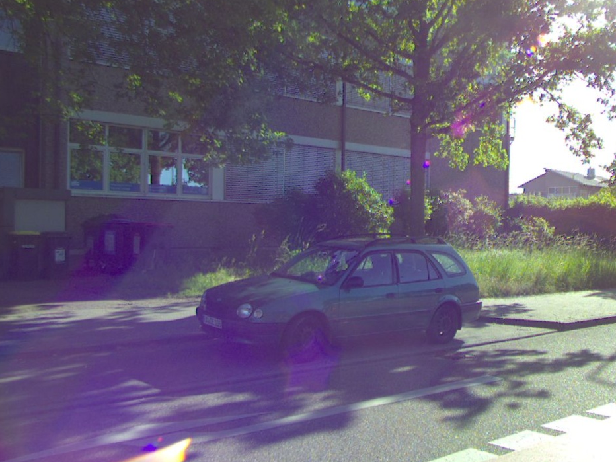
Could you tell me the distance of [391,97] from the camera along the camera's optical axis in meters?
17.2

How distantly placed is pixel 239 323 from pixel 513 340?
172 inches

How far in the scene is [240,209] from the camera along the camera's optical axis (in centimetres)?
2267

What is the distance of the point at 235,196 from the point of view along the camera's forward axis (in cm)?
2270

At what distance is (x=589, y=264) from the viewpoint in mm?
17163

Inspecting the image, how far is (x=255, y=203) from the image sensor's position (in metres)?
23.1

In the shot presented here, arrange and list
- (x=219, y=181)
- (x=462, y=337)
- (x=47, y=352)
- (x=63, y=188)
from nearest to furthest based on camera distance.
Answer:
(x=47, y=352), (x=462, y=337), (x=63, y=188), (x=219, y=181)

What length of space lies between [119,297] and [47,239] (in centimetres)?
423

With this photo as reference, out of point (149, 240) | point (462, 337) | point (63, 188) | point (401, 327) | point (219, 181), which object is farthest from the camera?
point (219, 181)

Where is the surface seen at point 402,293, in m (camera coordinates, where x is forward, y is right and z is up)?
(8.61, 1.26, -0.80)

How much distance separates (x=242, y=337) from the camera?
25.0 feet

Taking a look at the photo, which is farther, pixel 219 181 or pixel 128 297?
pixel 219 181

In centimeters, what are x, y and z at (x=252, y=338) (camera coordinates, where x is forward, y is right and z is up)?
(752, -62, -118)

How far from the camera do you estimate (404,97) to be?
16841 mm

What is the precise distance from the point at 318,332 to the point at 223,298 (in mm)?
1207

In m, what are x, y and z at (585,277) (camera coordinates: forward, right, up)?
(16.90, 7.34, -1.17)

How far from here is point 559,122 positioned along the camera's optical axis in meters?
18.7

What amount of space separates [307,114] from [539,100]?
8.97 meters

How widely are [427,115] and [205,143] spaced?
7465 millimetres

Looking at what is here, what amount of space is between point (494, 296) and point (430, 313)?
5.65m

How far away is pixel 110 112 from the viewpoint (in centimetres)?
1997

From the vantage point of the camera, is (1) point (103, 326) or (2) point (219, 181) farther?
(2) point (219, 181)

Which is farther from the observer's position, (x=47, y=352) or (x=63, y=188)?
(x=63, y=188)
